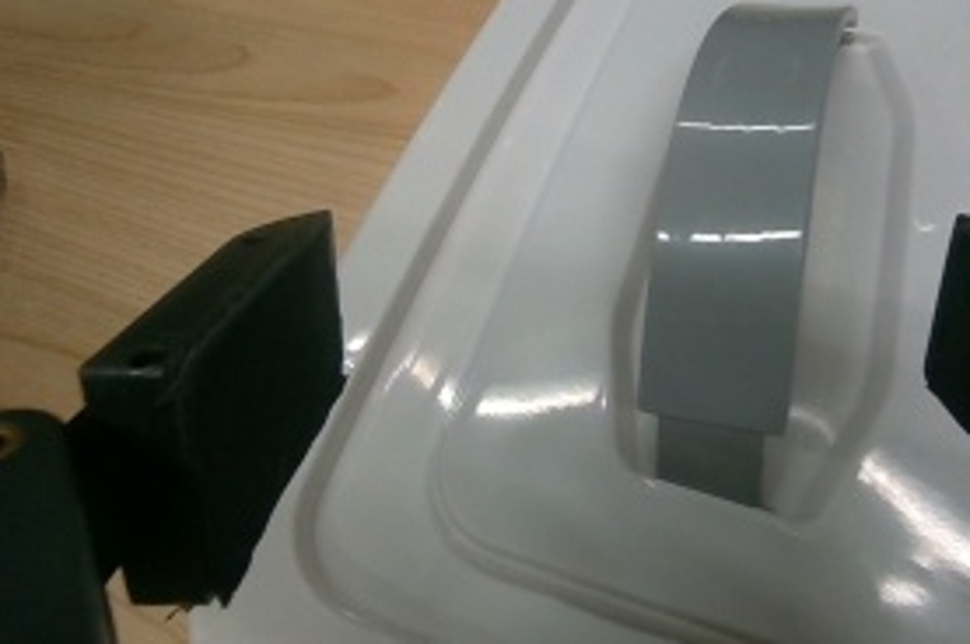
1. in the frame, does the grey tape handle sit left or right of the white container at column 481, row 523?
Right.
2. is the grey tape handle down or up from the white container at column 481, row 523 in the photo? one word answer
Up.
